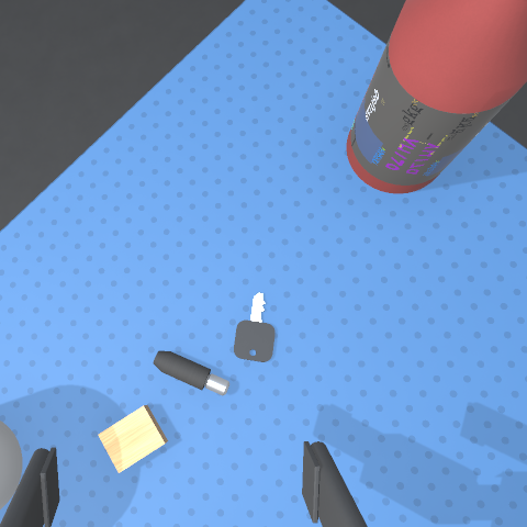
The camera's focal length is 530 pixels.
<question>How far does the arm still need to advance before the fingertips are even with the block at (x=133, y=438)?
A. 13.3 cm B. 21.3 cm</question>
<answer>A</answer>
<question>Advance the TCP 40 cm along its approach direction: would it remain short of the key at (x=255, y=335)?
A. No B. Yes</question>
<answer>A</answer>
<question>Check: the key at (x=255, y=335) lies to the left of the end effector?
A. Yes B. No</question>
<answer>B</answer>
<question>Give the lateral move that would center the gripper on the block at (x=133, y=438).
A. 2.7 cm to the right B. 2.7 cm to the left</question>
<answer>B</answer>
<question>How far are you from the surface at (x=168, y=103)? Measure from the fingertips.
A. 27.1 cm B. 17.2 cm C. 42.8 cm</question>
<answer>A</answer>
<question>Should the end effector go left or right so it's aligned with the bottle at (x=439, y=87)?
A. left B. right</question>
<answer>B</answer>
